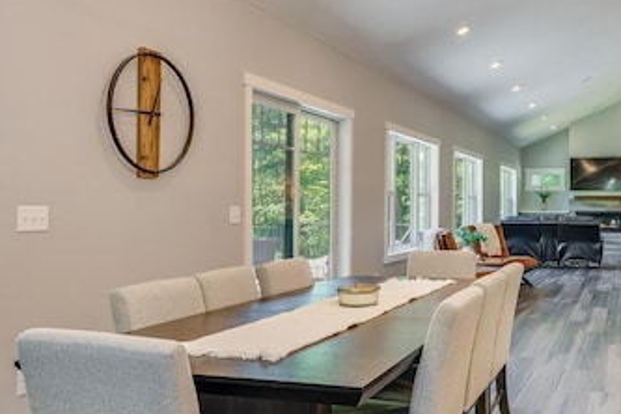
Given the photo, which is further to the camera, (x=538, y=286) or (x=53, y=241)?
(x=538, y=286)

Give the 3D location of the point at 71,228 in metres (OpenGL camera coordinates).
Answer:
(-1.14, -0.11, -3.52)

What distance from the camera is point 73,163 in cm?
353

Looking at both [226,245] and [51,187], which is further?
[226,245]

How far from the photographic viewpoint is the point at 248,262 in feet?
16.6

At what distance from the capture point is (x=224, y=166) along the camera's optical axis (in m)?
4.75

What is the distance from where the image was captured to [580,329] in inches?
256

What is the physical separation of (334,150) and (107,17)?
3386 mm

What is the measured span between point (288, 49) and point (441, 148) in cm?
510

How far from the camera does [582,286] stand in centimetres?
997

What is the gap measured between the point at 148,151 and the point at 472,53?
4992 millimetres

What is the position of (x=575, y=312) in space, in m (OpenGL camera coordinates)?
(2.86, -1.14, -7.51)

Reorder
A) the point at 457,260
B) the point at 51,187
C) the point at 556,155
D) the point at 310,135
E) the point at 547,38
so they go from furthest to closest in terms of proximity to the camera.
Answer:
the point at 556,155
the point at 547,38
the point at 310,135
the point at 457,260
the point at 51,187

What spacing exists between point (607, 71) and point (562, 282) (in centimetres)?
381

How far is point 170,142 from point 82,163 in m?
0.71

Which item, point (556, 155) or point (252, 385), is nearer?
point (252, 385)

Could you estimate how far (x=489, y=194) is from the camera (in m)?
13.9

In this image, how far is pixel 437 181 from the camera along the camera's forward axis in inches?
401

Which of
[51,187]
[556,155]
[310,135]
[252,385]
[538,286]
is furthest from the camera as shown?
[556,155]

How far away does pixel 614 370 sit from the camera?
486cm

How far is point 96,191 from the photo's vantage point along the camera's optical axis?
3658 millimetres

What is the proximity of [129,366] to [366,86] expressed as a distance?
6071 millimetres

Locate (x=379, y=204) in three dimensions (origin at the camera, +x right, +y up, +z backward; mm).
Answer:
(751, 25, -7714)
